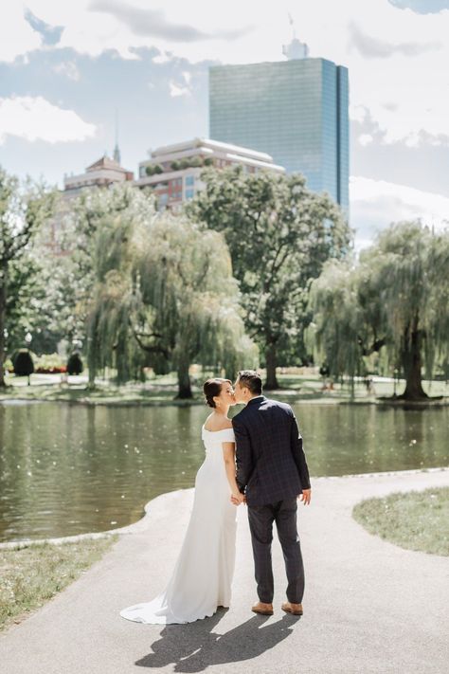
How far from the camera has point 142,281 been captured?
3650 centimetres

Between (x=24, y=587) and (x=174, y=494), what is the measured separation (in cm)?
556

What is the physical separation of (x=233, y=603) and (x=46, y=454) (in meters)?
13.4

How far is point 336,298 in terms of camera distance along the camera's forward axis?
37969mm

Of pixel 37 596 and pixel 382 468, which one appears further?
pixel 382 468

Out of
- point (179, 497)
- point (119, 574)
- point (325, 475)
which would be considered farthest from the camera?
point (325, 475)

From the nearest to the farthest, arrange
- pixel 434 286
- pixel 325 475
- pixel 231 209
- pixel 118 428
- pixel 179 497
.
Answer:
pixel 179 497, pixel 325 475, pixel 118 428, pixel 434 286, pixel 231 209

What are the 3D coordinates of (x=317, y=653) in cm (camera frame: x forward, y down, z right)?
(525, 197, 58)

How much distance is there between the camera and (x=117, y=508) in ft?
41.3

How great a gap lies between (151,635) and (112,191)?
51.2 m

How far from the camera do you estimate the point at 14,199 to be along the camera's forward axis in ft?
161

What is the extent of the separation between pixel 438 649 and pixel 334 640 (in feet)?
2.14

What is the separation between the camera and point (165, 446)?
20672 millimetres

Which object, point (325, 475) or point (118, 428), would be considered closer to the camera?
point (325, 475)

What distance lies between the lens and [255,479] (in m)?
6.28

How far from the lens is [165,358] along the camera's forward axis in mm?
37594

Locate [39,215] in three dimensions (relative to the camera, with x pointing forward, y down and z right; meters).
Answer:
(49.31, -7.10, -10.84)

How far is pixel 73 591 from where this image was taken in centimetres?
689

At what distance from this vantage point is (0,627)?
5.86 metres

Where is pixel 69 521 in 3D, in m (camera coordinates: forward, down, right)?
(11.60, 2.54, -2.13)

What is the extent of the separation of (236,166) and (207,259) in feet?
57.9

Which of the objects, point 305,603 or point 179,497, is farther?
point 179,497

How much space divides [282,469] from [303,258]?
45.7 metres
